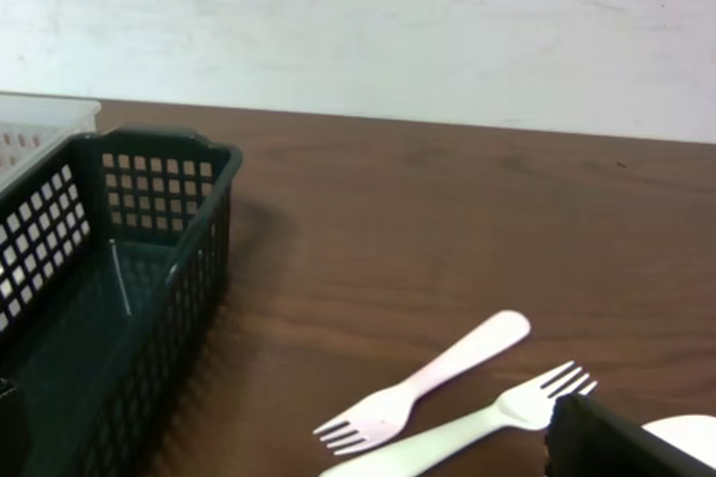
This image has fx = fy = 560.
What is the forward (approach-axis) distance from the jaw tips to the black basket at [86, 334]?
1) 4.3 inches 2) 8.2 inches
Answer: 2
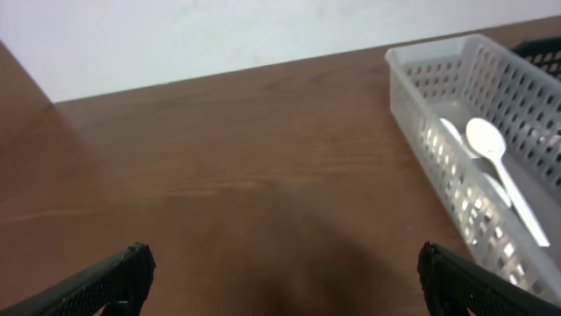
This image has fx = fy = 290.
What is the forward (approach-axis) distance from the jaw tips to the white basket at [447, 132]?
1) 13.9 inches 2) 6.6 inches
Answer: 2
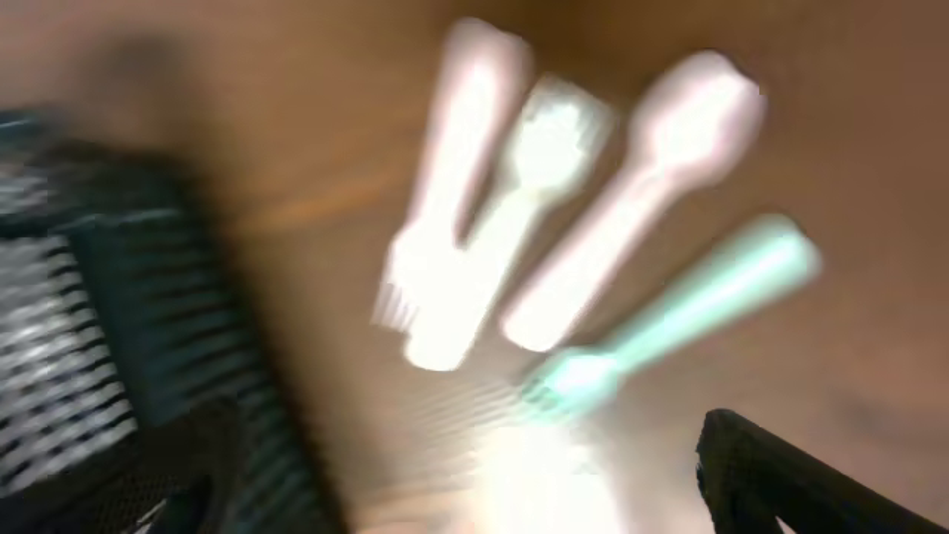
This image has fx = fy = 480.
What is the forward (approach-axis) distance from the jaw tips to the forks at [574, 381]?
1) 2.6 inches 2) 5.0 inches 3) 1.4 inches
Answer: 2
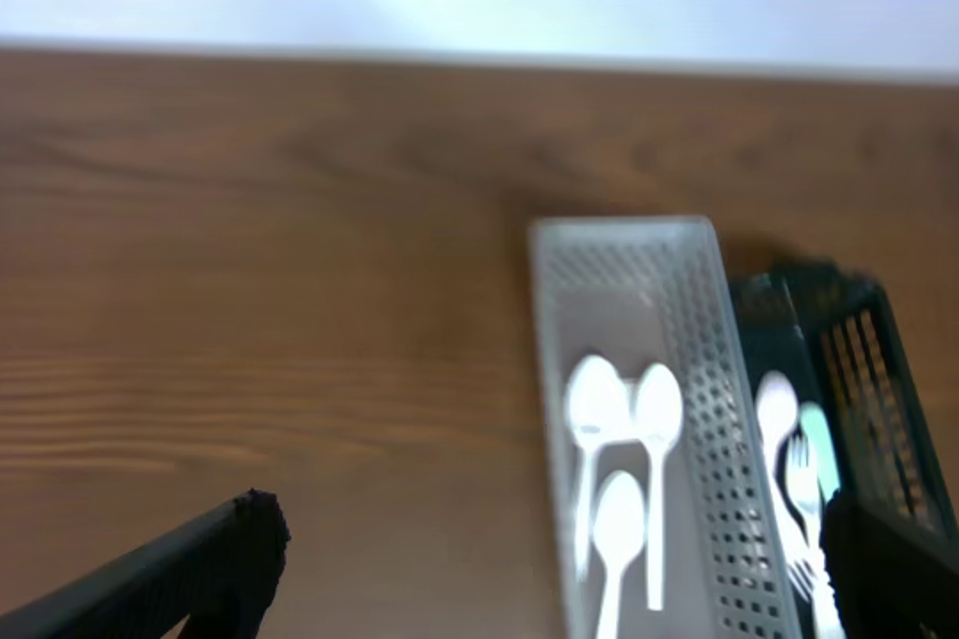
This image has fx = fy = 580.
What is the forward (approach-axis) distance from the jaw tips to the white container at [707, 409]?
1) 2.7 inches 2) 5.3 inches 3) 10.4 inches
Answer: 3
